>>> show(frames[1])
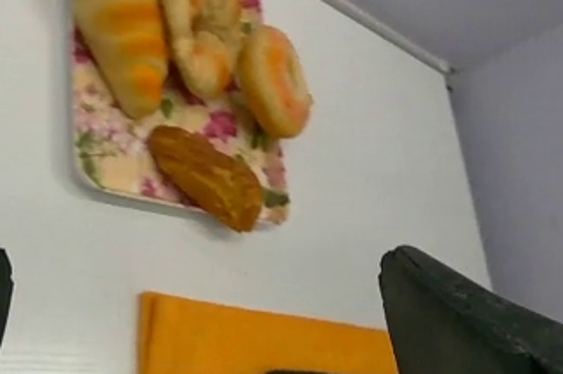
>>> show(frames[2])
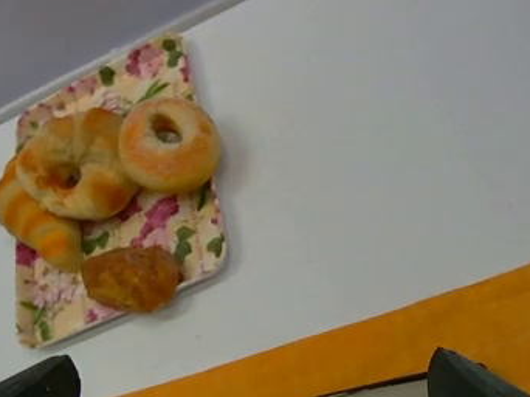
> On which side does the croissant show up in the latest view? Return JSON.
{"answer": "left"}
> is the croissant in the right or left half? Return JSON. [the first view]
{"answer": "left"}
